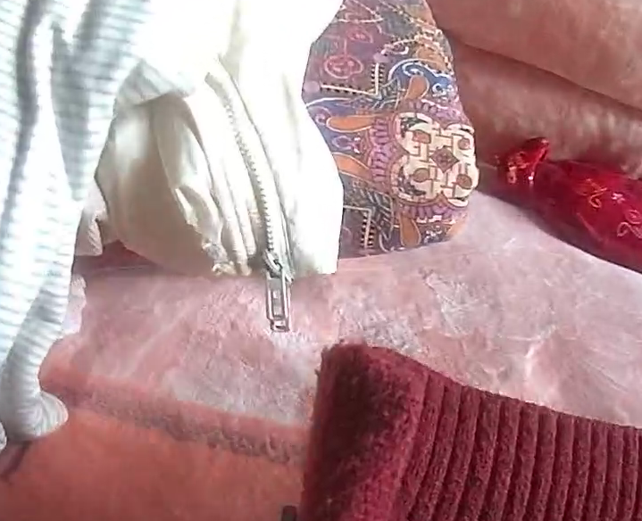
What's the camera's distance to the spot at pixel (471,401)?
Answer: Roughly 11.6 cm.
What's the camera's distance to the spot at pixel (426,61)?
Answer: Roughly 37.8 cm.
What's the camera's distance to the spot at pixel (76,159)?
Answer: Roughly 22.3 cm.
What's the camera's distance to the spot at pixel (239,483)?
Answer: Roughly 26.5 cm.
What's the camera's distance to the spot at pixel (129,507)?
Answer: Roughly 24.7 cm.
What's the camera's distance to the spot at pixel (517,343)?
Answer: Roughly 38.4 cm.
